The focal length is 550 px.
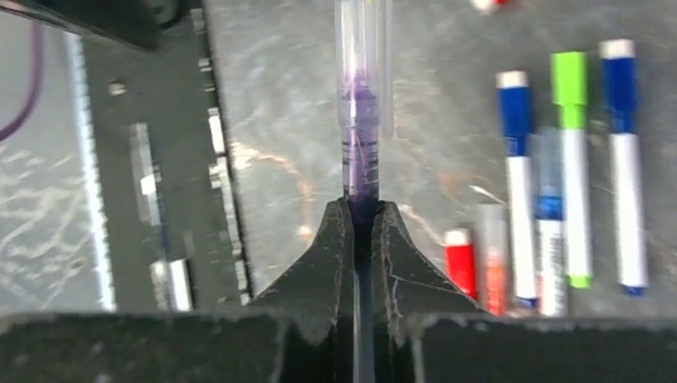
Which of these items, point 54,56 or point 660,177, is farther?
point 54,56

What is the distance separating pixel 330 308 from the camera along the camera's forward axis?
79 millimetres

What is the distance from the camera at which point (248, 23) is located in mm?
340

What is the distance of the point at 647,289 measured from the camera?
23.5cm

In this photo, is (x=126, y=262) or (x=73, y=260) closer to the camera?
(x=126, y=262)

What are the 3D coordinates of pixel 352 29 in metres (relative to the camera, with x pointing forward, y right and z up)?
(0.136, 0.004, 0.041)

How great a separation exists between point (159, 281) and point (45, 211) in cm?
12.7

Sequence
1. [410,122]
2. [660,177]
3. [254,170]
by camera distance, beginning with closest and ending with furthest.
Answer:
[660,177] → [410,122] → [254,170]

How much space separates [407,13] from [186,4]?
0.160m

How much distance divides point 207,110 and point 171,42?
0.187ft

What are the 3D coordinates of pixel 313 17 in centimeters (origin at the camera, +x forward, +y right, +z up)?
(31.6, -1.4, 10.3)

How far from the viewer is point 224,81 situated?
350mm

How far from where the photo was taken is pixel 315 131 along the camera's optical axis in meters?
0.317

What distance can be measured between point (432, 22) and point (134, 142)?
225mm

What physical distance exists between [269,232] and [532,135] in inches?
6.47

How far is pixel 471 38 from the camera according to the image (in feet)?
0.888

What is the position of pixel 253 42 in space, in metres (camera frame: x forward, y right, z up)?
(0.338, -0.053, 0.094)

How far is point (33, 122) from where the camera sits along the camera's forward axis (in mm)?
440

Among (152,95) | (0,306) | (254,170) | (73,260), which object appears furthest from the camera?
(0,306)

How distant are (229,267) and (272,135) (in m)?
0.088

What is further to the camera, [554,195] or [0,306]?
[0,306]

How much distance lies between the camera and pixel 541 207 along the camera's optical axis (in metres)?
0.247

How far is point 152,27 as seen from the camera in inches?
6.41
